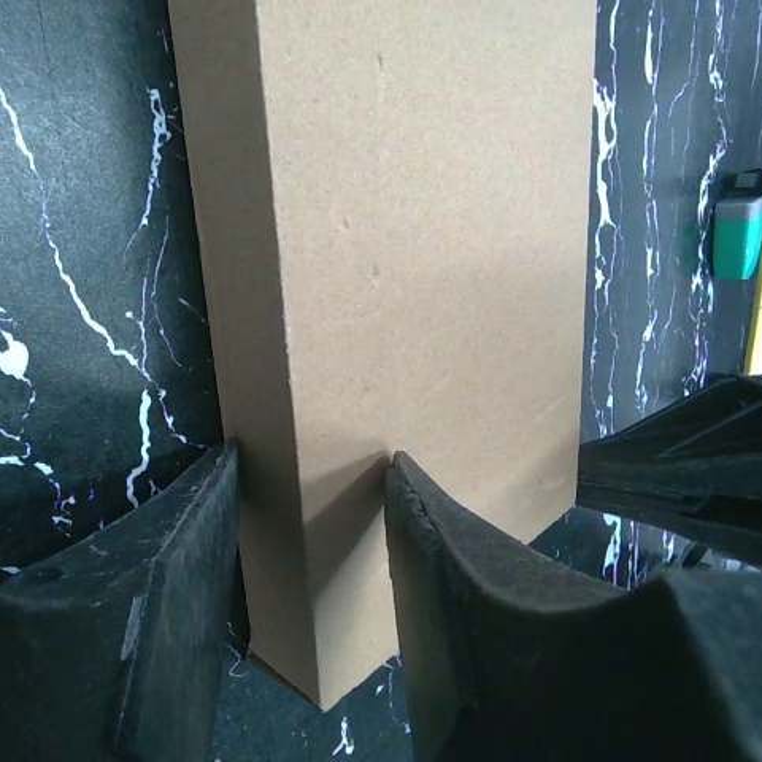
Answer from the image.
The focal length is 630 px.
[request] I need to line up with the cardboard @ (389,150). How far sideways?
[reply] Looks like 17 millimeters to the right.
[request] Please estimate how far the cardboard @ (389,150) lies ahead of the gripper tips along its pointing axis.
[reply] I'd say 40 millimeters.
